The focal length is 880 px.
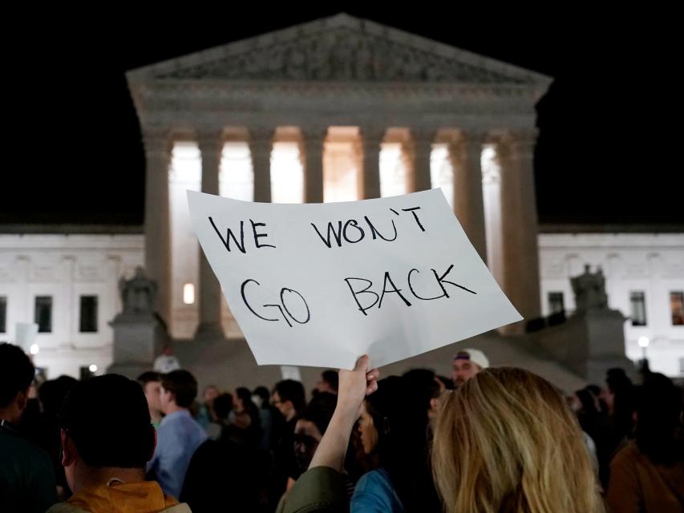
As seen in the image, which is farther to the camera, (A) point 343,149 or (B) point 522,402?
(A) point 343,149

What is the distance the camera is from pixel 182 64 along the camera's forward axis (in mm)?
45761

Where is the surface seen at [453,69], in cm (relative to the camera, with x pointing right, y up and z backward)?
(604, 1014, -4769)

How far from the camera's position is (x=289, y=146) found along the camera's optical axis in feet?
160

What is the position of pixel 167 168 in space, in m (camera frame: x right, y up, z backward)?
(-9.02, 4.55, -45.70)

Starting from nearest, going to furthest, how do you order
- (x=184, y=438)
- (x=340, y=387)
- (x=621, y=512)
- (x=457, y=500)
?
(x=457, y=500), (x=340, y=387), (x=621, y=512), (x=184, y=438)

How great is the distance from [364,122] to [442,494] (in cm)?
4407

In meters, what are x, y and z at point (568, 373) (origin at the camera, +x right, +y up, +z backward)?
(9.16, -4.71, -35.52)

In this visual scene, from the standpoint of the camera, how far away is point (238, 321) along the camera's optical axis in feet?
12.0

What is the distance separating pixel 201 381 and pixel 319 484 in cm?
3153

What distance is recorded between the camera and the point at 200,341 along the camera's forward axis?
42.3 metres

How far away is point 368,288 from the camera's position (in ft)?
12.2

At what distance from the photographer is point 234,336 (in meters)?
48.9

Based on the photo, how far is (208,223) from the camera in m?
3.70

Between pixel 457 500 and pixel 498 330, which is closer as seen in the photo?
pixel 457 500

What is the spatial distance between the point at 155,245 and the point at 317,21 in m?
14.6

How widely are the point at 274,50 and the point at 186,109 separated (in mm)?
5698

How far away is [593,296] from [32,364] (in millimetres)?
32504

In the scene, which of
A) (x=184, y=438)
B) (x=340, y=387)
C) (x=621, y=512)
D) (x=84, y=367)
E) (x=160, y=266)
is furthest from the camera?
(x=84, y=367)

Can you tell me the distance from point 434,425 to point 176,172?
48.3 metres

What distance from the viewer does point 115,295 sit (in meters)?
58.6

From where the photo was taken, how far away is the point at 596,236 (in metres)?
61.4
